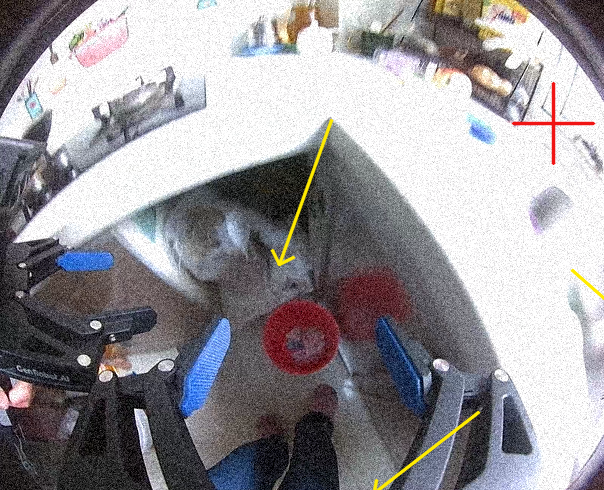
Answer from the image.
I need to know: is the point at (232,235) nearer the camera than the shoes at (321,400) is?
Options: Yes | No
Yes
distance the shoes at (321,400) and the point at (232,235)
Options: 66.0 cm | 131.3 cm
66.0 cm
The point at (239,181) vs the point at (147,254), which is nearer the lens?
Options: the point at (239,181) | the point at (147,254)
the point at (147,254)
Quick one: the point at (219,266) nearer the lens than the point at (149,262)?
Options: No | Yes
No
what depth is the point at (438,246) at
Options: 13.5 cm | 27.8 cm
13.5 cm
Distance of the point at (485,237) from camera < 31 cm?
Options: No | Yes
Yes
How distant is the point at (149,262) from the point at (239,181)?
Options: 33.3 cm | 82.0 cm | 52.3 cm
33.3 cm
